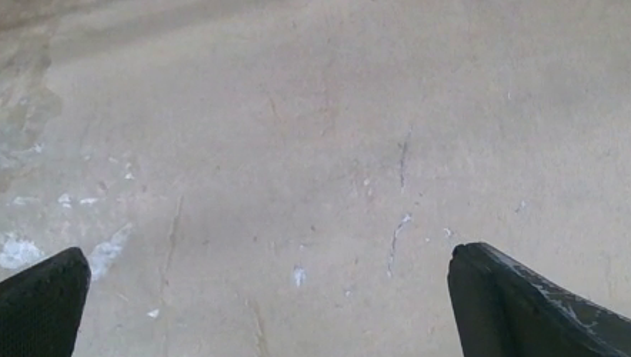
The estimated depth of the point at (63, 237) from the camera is 11 inches.
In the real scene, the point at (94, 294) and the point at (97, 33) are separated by 5 inches, point to point.
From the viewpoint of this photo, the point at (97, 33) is 12 inches away.
